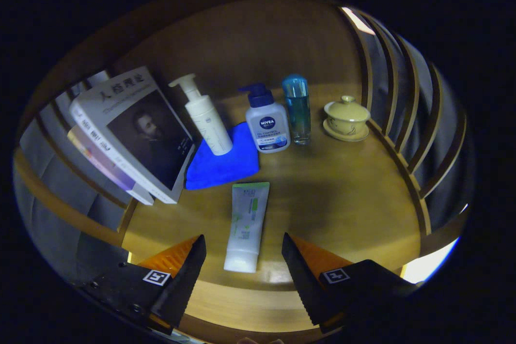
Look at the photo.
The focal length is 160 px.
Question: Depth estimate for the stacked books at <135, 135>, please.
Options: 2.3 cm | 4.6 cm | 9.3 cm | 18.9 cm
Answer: 18.9 cm

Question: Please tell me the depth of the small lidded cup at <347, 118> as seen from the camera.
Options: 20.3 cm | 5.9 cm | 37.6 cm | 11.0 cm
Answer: 20.3 cm

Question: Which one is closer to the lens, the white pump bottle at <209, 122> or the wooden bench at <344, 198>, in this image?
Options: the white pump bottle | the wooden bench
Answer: the wooden bench

